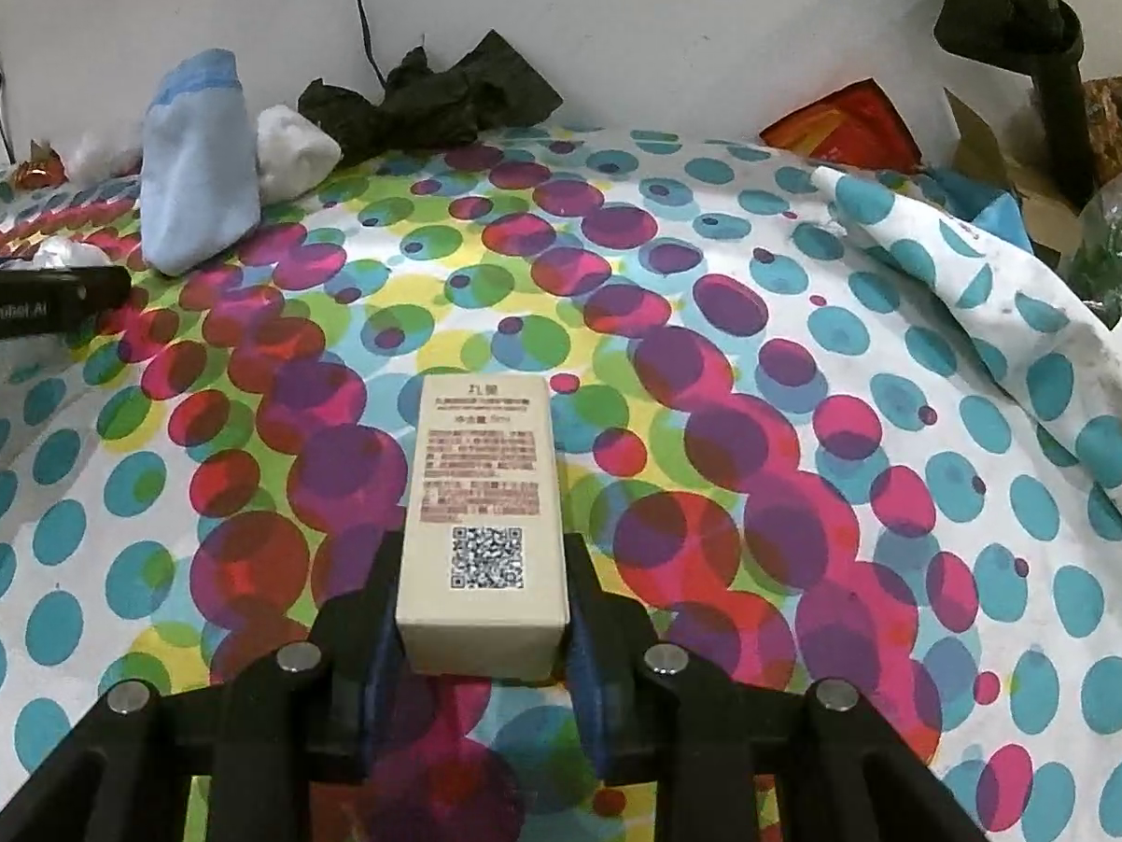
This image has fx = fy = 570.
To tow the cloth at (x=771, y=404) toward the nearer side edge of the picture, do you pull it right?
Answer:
yes
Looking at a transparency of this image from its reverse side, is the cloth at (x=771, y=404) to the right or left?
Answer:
left
